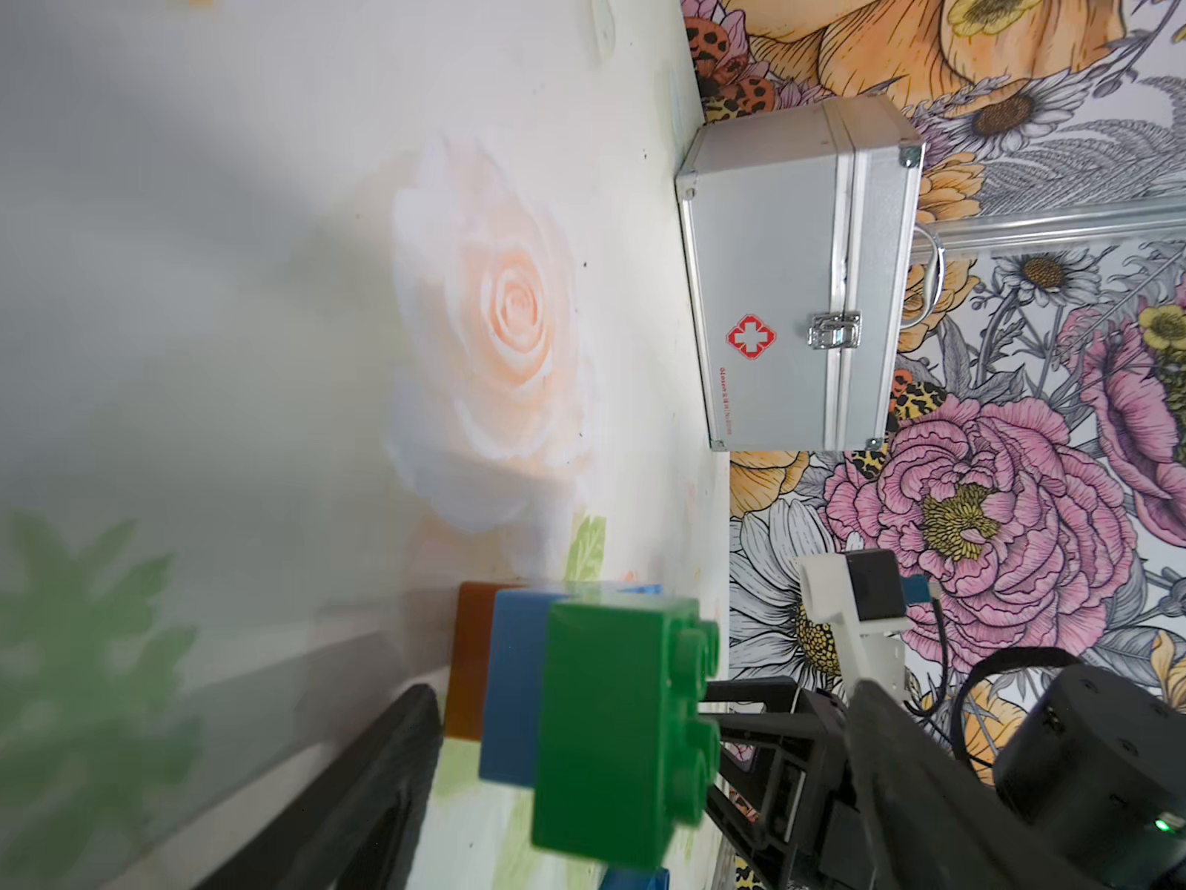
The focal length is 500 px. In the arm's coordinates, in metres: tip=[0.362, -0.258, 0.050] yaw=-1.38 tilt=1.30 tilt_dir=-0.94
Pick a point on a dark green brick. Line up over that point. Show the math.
Dark green brick: pixel (614, 724)
Spot straight below the gripper: (455, 678)
Error right in the image ~ -0.026 m (as if seen from straight overhead; perspective puts the point's pixel right of the landing spot)
Error up in the image ~ 0.014 m (as if seen from straight overhead; perspective puts the point's pixel below the landing spot)
Image right, in the arm's axes = (cos(yaw), sin(yaw)) = (cos(-1.38), sin(-1.38)) = (0.190, -0.982)
Image up, in the arm's axes = (-sin(yaw), cos(yaw)) = (0.982, 0.190)
Move = error right * image right + error up * image up = -0.026 * (0.190, -0.982) + 0.014 * (0.982, 0.190) = (0.009, 0.028) m
Goal = tip + move = (0.362, -0.258) + (0.009, 0.028) = (0.371, -0.230) m
Length of the move = sqrt(0.009**2 + 0.028**2) = 0.029 m
Lined up already (within 0.02 m)? 0.029 >= 0.02, so no
